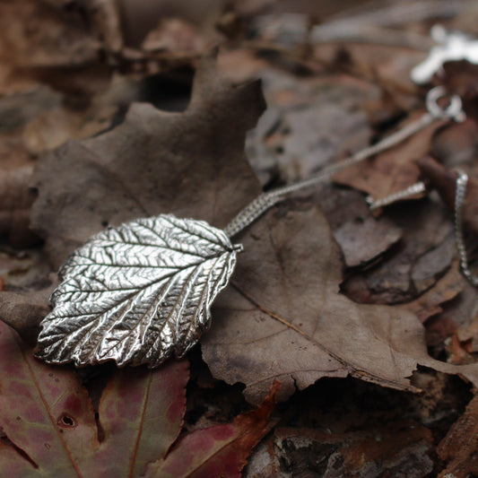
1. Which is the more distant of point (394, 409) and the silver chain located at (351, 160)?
silver chain located at (351, 160)
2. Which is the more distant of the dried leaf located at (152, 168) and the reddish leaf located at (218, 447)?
dried leaf
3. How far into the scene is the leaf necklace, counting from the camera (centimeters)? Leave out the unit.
13.4
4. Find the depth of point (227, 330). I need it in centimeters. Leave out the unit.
13.0
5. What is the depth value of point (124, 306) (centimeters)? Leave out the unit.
12.9
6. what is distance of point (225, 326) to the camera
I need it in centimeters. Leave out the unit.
13.1
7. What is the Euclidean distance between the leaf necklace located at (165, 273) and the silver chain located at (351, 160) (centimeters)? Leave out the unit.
5.9
